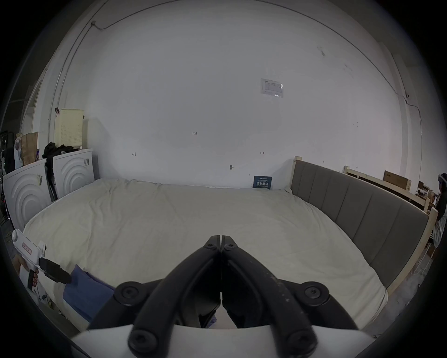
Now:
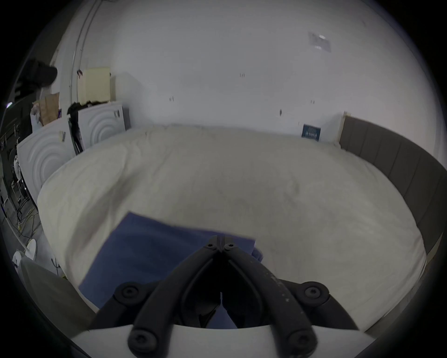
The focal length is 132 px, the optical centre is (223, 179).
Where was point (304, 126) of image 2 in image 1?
[255, 177]
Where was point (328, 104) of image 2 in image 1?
[278, 152]
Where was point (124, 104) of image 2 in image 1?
[93, 152]
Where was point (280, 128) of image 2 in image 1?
[231, 182]
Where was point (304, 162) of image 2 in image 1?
[235, 228]
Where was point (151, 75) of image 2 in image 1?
[117, 127]
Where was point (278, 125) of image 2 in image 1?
[229, 179]
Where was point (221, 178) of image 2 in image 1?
[156, 253]
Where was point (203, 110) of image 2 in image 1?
[160, 167]
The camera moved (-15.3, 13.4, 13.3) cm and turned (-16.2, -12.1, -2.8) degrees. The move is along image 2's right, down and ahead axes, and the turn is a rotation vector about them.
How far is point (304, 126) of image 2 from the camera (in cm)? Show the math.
Same point in image 1: (255, 177)
Lens distortion: too large to triangulate
Depth ≈ 94.7 cm
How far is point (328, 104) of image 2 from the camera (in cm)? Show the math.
Same point in image 1: (278, 152)
Lens distortion: too large to triangulate
Depth ≈ 78.5 cm
